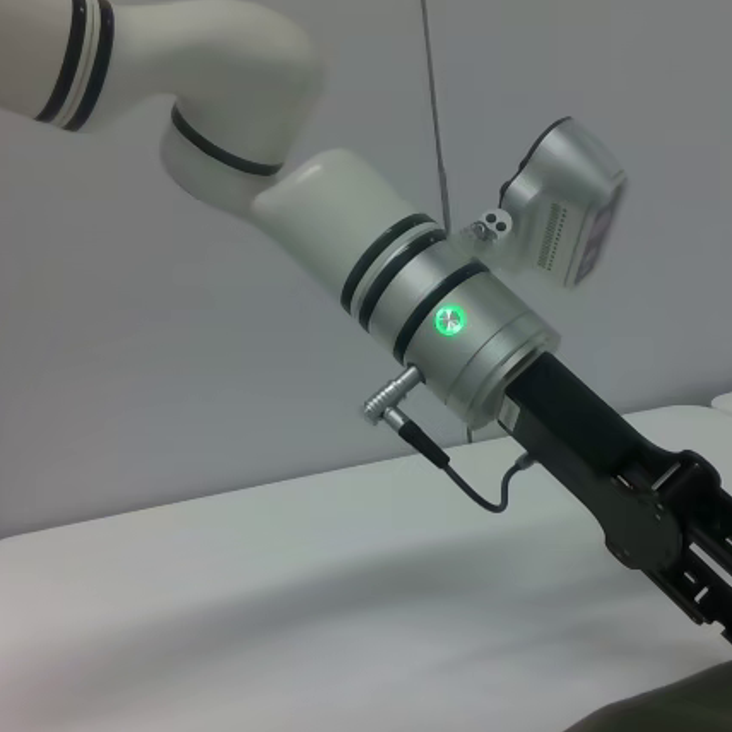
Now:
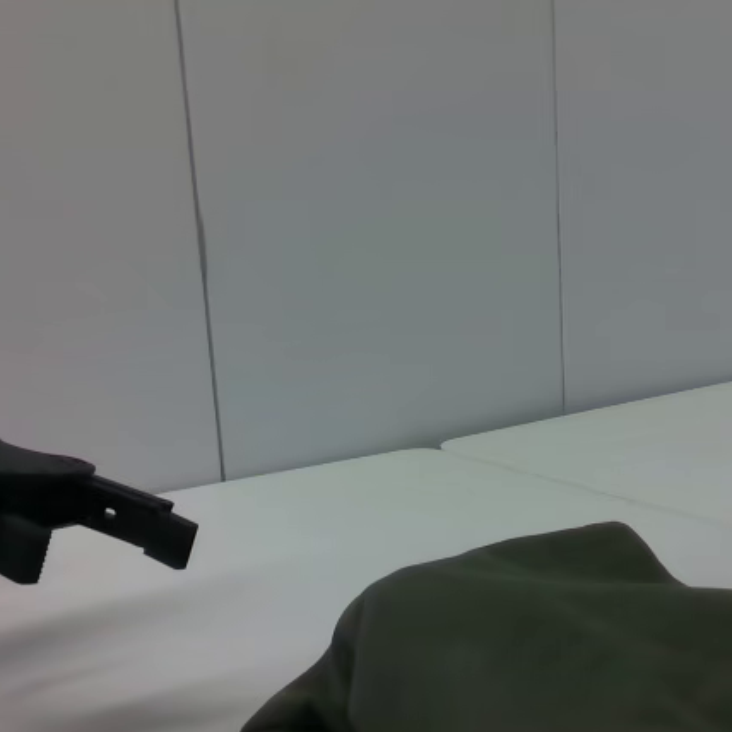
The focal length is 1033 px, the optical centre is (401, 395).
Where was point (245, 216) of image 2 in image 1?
[491, 160]
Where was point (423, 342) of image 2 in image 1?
[692, 286]
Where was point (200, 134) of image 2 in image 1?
[443, 75]
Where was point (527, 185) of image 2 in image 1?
out of view
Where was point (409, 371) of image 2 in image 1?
[676, 320]
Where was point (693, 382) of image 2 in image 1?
out of view
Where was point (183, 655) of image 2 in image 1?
[408, 670]
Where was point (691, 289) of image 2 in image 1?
out of view
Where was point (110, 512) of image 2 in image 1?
moved
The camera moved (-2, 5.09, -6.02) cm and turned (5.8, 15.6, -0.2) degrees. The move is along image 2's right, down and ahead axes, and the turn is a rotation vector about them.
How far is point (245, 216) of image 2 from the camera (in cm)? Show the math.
Same point in image 1: (491, 160)
Lens distortion: small
With the camera's turn undone = (491, 160) rotated by (-5.8, -15.6, 0.2) degrees = (209, 266)
Parallax in y = 266 - 216 = 50 px
Pixels from centre = 266 - 395 = -129 px
Depth = (focal length * move down - pixels from centre * move ahead) / parallax = (1033 * 5.09 - (-129) * (-6.02)) / 50 = (5257.97 - 776.58) / 50 = 4481.39 / 50 = 89.6 cm
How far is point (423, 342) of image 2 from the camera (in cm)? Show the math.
Same point in image 1: (692, 286)
Lens distortion: small
With the camera's turn undone = (692, 286) rotated by (-5.8, -15.6, 0.2) degrees = (403, 394)
Parallax in y = 394 - 342 = 52 px
Pixels from centre = 394 - 395 = -1 px
Depth = (focal length * move down - pixels from centre * move ahead) / parallax = (1033 * 5.09 - (-1) * (-6.02)) / 52 = (5257.97 - 6.02) / 52 = 5251.95 / 52 = 101.0 cm
